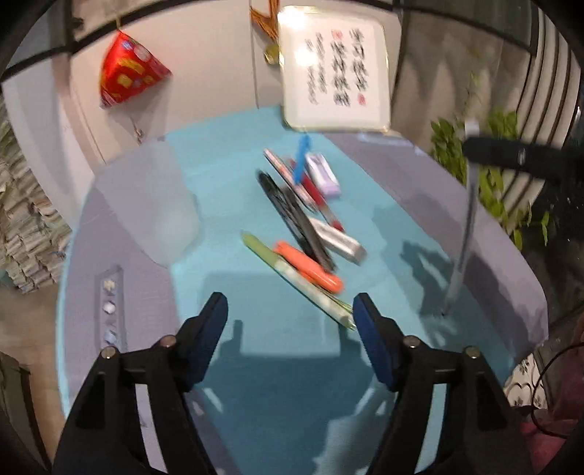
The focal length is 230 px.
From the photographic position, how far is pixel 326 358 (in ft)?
0.465

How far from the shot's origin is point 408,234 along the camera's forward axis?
211mm

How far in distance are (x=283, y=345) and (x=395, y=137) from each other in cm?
37.6

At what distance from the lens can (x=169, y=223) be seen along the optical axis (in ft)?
0.544

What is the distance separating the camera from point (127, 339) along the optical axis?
0.141m

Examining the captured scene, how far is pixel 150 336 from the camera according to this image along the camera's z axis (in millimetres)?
146

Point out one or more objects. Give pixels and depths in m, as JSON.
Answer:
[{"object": "green pen", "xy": [292, 274], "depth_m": 0.178}, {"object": "black marker", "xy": [289, 217], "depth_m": 0.215}, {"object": "orange marker", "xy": [309, 267], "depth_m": 0.176}, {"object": "blue pen", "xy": [301, 164], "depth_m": 0.254}, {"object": "frosted plastic cup", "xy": [153, 201], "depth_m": 0.142}, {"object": "lilac eraser", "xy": [323, 174], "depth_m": 0.247}]

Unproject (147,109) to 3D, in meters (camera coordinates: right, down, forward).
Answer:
(-0.402, -0.356, 0.452)

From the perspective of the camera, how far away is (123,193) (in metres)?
0.120

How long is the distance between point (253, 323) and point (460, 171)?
66.1 centimetres

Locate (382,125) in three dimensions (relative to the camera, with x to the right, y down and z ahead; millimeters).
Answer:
(161, -201, 343)

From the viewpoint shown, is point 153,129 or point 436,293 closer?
point 436,293

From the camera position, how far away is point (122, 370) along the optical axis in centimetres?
5.4

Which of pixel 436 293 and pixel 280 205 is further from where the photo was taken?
pixel 280 205

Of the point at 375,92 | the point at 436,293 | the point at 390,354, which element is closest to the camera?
the point at 390,354

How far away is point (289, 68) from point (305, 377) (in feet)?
1.329

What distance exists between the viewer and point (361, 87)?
31.1cm

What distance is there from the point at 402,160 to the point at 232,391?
1.153 feet
